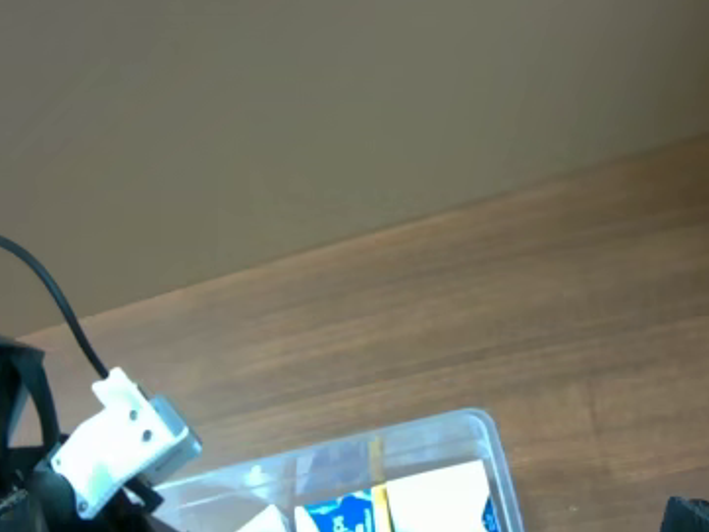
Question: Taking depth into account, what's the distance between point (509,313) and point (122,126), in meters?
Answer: Around 0.453m

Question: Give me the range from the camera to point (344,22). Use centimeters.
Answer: Around 62.4cm

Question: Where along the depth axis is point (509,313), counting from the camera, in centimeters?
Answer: Around 64.1cm

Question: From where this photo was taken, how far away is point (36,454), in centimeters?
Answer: Around 37.6cm

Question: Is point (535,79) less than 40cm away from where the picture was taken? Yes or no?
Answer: No

